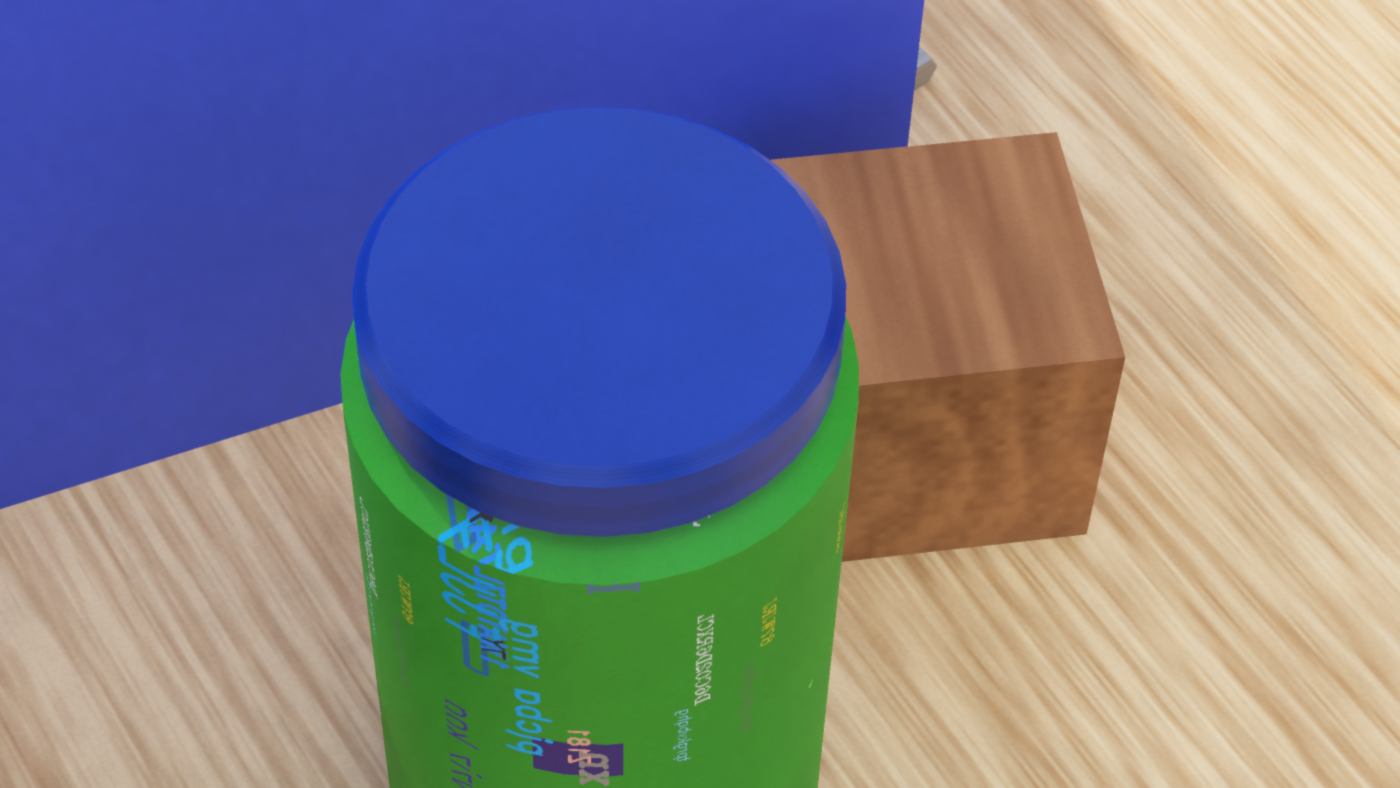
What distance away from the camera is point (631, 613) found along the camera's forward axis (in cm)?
39.6

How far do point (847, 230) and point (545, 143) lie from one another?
0.127 meters

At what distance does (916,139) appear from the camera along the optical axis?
616 millimetres

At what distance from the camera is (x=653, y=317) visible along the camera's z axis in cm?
39.2

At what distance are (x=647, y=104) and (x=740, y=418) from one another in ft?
0.550

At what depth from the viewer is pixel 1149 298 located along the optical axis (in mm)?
590

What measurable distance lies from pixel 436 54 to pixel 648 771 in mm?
143

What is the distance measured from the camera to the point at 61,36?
46.9 cm

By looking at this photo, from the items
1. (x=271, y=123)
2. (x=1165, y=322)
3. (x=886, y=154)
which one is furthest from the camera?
(x=1165, y=322)

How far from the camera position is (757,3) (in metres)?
0.530

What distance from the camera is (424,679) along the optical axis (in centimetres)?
42.8

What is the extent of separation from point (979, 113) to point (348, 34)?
0.173 metres

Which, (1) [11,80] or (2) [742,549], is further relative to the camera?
(1) [11,80]

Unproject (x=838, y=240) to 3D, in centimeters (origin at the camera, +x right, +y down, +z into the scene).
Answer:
(2.5, -2.8, 52.7)

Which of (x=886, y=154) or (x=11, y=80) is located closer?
(x=11, y=80)

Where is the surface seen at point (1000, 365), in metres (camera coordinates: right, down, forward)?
(0.052, -0.005, 0.510)

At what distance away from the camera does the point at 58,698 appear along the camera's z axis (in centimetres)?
52.7
